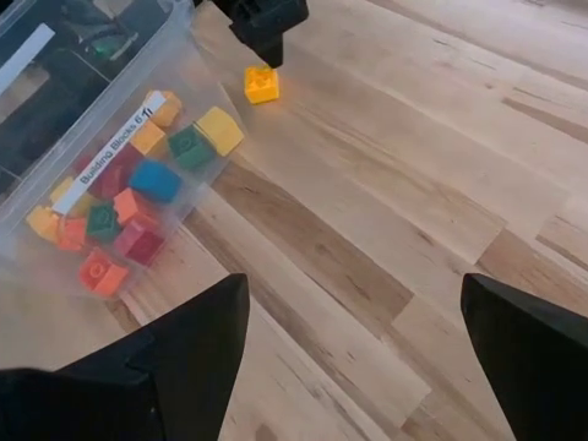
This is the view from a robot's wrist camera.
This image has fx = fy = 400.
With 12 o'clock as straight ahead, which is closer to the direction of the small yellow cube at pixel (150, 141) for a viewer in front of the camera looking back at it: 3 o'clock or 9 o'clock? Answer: 3 o'clock
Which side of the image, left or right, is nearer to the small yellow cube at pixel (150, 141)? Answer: left
